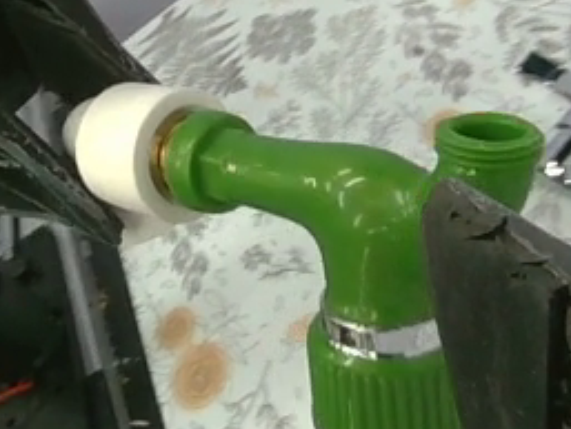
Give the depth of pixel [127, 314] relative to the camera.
22.7 in

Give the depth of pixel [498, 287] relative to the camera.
4.6 in

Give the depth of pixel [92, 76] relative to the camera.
10.8 in

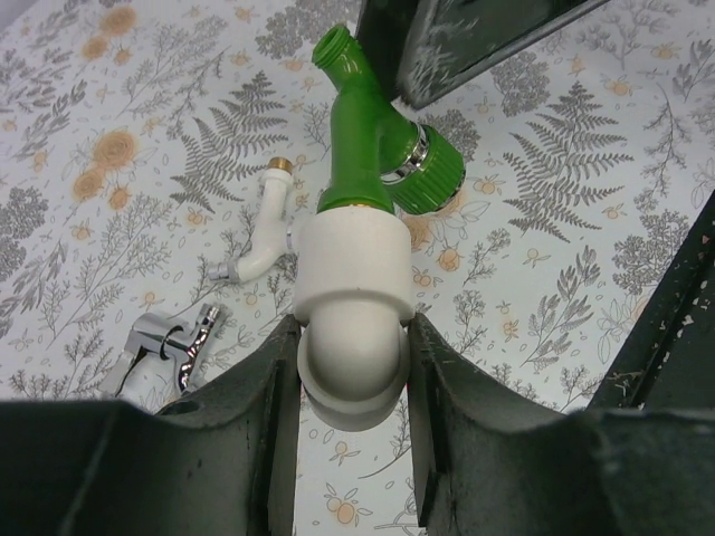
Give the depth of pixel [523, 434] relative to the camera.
1.7 in

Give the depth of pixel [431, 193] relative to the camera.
7.8 in

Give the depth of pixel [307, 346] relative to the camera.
4.9 in

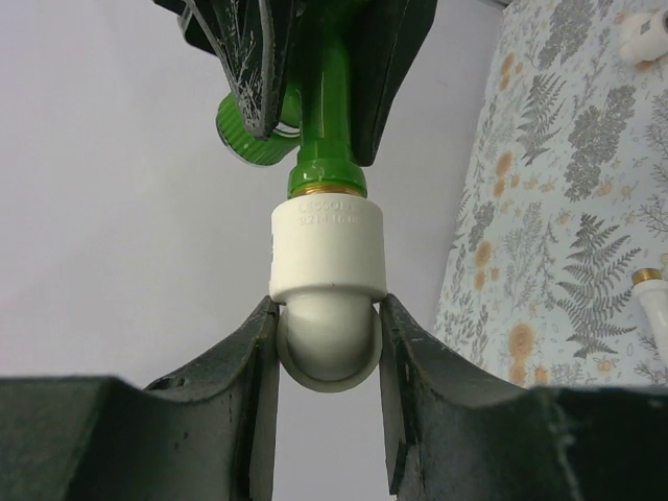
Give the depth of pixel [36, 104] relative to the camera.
24.9 in

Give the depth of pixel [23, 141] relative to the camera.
24.6 in

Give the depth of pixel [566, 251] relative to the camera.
17.9 in

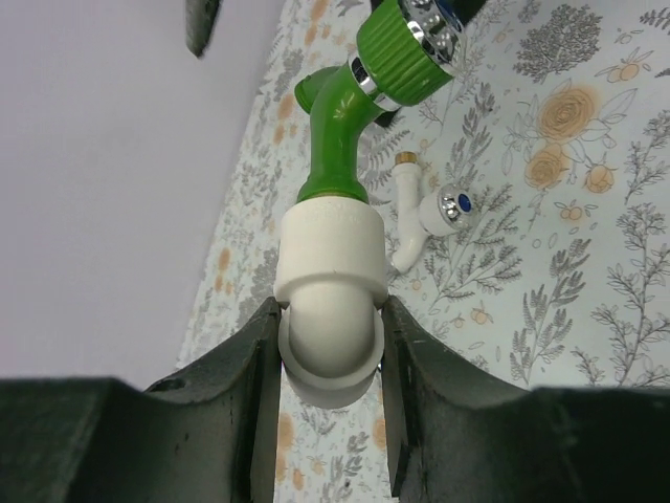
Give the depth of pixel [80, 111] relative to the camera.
22.2 in

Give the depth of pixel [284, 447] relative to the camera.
18.6 in

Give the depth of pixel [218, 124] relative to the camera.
26.7 in

